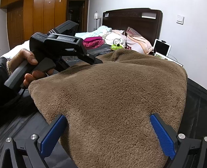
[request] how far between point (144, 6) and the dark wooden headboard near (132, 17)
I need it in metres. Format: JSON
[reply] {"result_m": 0.283}
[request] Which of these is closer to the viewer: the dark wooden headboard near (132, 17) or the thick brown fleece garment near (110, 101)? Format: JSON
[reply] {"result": "thick brown fleece garment"}
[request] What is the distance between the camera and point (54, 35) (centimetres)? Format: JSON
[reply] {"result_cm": 16.7}
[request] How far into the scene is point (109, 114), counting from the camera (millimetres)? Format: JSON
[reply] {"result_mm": 105}
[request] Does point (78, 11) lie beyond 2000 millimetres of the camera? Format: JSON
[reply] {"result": true}
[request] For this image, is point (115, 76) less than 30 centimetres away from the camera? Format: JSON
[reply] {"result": true}
